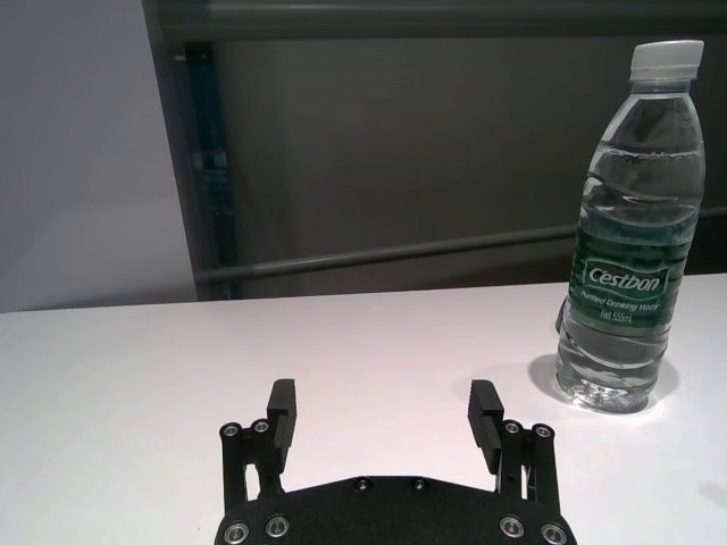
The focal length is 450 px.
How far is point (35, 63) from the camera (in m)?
0.363
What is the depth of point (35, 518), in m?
0.222
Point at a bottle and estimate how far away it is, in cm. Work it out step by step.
Position in the image: (632, 261)
Endpoints: (595, 409), (675, 41)
Size in pixels = √((675 - 595)² + (409 - 41)²) = 377 px
Actual size ≈ 21.1 cm
Depth = focal length × actual size / size in pixels = 450 × 21.1 / 377 = 25.2 cm
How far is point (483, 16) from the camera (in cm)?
61.0
